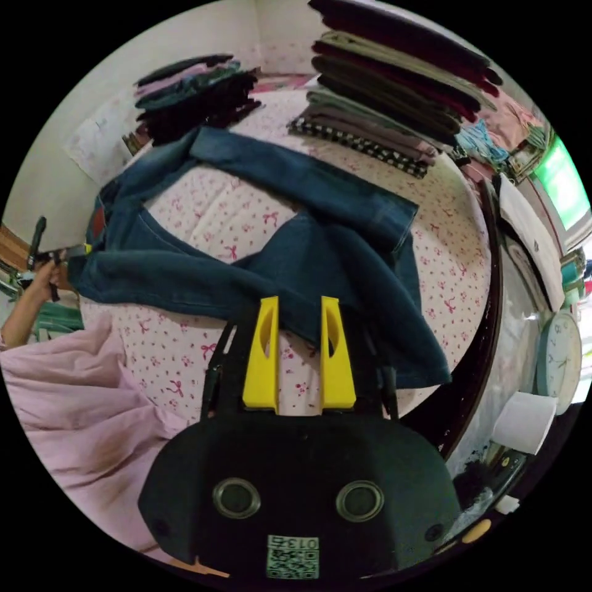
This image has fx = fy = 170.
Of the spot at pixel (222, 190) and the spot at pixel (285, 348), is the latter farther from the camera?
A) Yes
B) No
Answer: B) No
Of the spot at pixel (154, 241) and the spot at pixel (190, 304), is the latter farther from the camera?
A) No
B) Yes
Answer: A) No
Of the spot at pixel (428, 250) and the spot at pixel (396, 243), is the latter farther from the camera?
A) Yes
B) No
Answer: B) No
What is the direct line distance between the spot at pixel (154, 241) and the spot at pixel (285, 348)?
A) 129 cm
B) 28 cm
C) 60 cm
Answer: B) 28 cm
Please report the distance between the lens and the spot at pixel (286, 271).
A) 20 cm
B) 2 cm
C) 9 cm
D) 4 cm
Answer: A) 20 cm
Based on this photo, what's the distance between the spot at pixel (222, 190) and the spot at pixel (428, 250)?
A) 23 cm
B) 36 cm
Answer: B) 36 cm
